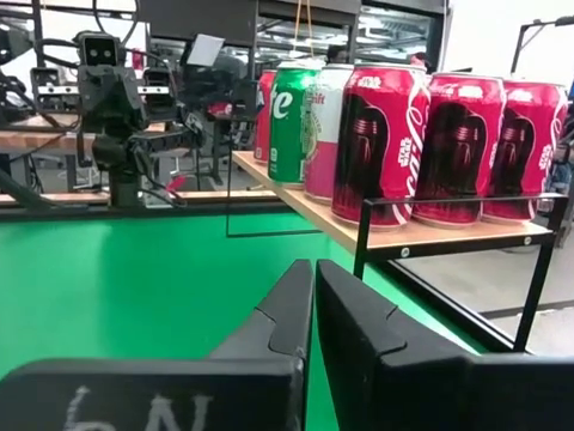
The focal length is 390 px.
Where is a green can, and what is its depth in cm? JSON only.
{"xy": [294, 77], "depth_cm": 39.0}
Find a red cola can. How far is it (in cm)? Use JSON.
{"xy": [385, 107], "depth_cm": 27.2}
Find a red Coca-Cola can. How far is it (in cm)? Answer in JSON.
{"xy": [468, 95], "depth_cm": 30.5}
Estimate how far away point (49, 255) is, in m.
0.484
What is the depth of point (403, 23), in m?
3.912
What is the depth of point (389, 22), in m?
3.879
